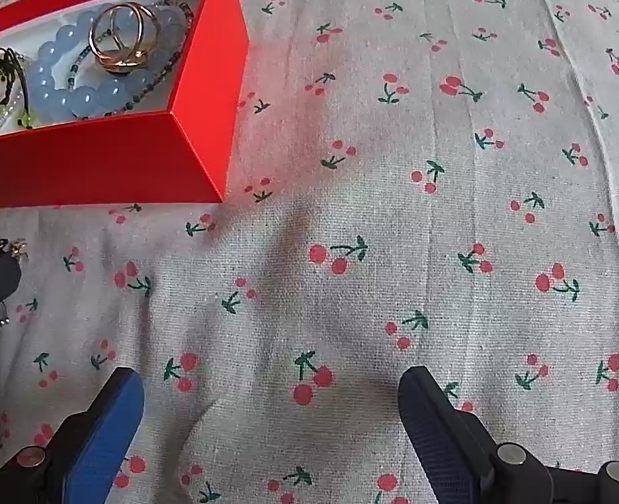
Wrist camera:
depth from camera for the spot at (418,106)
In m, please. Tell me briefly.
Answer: In camera coordinates, the spot at (418,106) has a depth of 0.152 metres.
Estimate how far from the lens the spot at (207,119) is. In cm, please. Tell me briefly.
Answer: Along the camera's viewing axis, the spot at (207,119) is 12.8 centimetres out.
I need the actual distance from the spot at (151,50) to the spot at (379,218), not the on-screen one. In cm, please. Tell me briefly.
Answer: The real-world distance between the spot at (151,50) and the spot at (379,218) is approximately 10.4 centimetres.
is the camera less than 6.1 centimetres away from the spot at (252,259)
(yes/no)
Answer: no
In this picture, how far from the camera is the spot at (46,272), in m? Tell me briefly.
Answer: The z-distance from the camera to the spot at (46,272) is 0.150 metres.
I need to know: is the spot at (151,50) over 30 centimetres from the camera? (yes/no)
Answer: no
